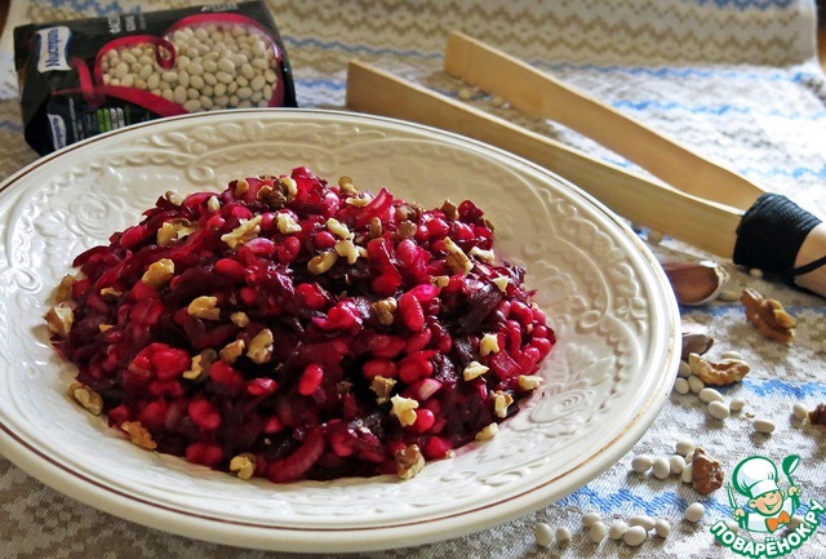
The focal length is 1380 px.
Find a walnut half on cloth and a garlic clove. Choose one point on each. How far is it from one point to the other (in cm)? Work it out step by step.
Walnut half on cloth: pixel (768, 316), depth ≈ 55.1 cm
Garlic clove: pixel (696, 280), depth ≈ 55.9 cm
Difference across the image ≈ 3.1 cm
Depth difference = 55.9 - 55.1 = 0.8 cm
Distance = sqrt(difference across the image^2 + depth difference^2) = sqrt(3.1^2 + 0.8^2) = 3.2 cm
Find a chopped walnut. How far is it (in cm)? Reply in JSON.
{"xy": [718, 369], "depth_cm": 52.4}
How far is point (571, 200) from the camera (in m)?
0.538
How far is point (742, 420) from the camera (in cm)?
50.8
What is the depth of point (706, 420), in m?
0.507
